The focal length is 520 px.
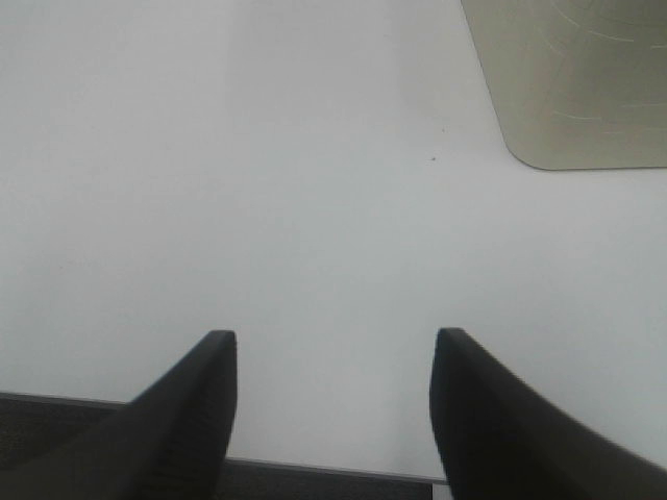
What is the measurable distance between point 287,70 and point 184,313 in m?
0.241

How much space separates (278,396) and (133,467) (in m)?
0.264

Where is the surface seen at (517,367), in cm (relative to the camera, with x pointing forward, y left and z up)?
(33.0, -11.5, -8.5)

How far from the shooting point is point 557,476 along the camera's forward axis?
0.065m

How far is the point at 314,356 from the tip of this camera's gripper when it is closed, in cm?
21.9

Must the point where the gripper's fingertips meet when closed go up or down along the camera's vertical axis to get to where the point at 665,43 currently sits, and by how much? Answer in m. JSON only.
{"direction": "up", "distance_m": 0.141}

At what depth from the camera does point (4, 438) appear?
307 mm

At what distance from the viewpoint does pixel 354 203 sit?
39.6 centimetres

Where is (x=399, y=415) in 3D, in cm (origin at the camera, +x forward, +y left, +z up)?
(31.5, -4.0, -11.0)

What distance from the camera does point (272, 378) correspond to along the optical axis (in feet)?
1.071

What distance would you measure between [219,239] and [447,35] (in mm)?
294

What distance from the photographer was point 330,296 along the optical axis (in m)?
0.356

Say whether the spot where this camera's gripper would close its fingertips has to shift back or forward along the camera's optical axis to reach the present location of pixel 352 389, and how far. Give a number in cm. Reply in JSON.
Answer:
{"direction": "forward", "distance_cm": 20.3}

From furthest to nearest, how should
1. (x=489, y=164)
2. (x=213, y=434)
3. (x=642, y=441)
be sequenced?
(x=489, y=164) > (x=642, y=441) > (x=213, y=434)

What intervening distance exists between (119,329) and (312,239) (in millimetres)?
142

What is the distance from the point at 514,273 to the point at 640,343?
87 millimetres

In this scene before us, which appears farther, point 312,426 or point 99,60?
point 99,60

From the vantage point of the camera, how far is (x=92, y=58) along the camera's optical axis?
0.477 meters

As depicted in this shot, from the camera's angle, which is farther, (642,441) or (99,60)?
(99,60)

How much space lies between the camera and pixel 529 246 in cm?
37.6

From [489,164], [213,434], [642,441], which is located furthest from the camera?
[489,164]

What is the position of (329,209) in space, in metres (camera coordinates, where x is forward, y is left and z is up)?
(0.392, 0.003, 0.017)

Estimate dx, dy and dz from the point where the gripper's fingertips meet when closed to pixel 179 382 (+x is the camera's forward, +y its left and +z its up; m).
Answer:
(-0.030, 0.027, 0.005)

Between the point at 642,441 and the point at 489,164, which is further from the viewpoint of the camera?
the point at 489,164

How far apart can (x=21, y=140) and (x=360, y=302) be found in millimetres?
306

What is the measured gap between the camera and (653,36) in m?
0.302

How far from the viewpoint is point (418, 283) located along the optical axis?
14.19 inches
